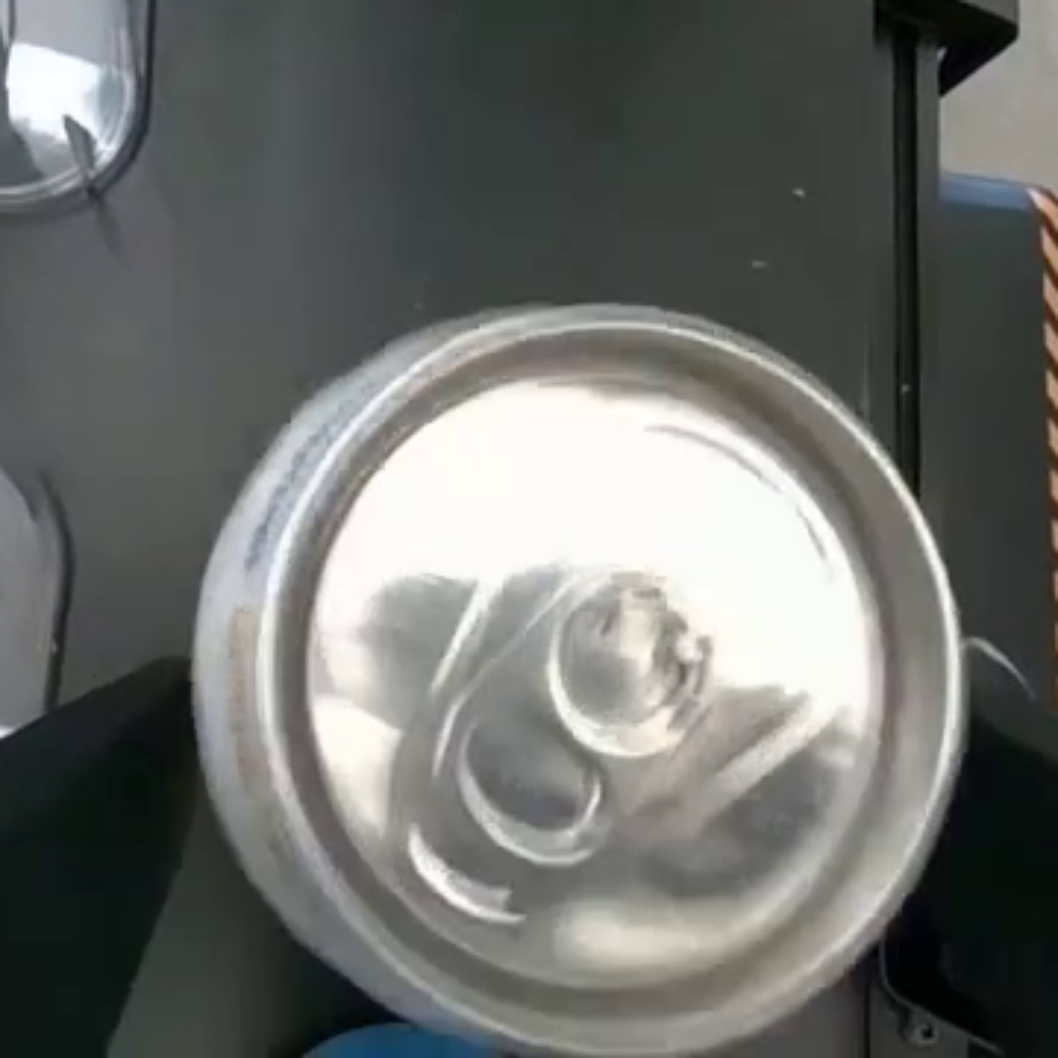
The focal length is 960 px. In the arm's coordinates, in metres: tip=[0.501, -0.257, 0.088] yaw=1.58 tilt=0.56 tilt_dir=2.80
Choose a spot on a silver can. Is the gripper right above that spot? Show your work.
Silver can: at (580, 636)
Going straight down, the gripper lands at: (527, 704)
Gap right in the picture ≈ -0.005 m (as if seen from straight overhead; perspective puts the point's pixel right of the landing spot)
Gap up in the picture ≈ 0.006 m
Picture right, in the arm's axes = (cos(yaw), sin(yaw)) = (cos(1.58), sin(1.58)) = (-0.009, 1.000)
Picture up, in the arm's axes = (-sin(yaw), cos(yaw)) = (-1.000, -0.009)
Move = gap right × picture right + gap up × picture up = -0.005 × (-0.009, 1.000) + 0.006 × (-1.000, -0.009) = (-0.006, -0.005) m
Goal = tip + move = (0.501, -0.257) + (-0.006, -0.005) = (0.495, -0.262) m
Distance to move = √((-0.006)² + (-0.005)²) = 0.008 m
Lined up (within 0.02 m)? 0.008 < 0.02, so yes
